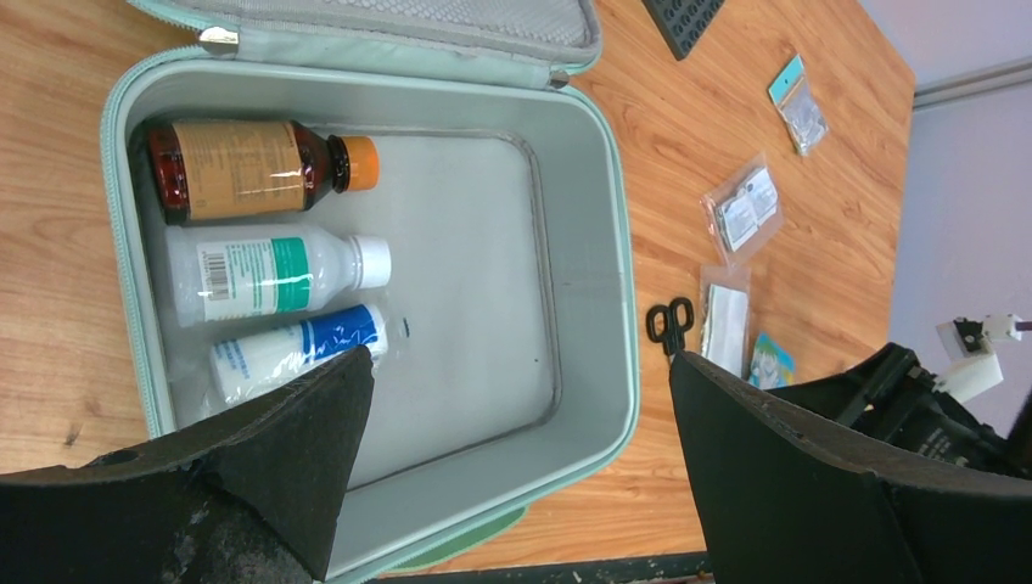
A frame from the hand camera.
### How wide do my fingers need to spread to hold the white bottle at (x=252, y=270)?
41 mm

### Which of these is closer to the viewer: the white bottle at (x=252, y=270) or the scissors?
the white bottle

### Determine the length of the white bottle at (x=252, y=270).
97 mm

